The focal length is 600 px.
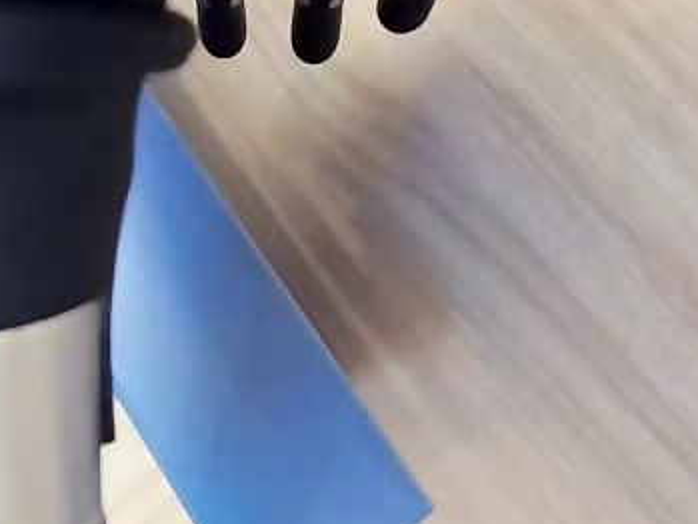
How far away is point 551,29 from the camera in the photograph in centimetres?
15.6

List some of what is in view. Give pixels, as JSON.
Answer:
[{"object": "folder", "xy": [247, 427]}]

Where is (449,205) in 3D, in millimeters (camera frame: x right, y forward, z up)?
(32, 208, 19)

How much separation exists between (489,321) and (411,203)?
1.90 inches

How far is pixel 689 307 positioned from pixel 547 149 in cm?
5.3

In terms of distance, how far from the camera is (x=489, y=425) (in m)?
0.25

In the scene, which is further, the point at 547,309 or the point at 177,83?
the point at 177,83

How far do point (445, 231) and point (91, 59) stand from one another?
0.18m

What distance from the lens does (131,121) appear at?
0.05 metres

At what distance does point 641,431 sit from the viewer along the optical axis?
207 mm

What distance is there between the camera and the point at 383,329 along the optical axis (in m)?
0.27

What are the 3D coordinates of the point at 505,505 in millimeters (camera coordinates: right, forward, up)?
(61, 273, -98)

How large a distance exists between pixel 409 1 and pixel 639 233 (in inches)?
3.46

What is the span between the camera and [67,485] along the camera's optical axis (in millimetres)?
60

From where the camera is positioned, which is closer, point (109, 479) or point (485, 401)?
point (485, 401)

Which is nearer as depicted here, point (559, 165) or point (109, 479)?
point (559, 165)

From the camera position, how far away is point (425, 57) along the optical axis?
18.3cm

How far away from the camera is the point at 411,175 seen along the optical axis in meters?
0.21
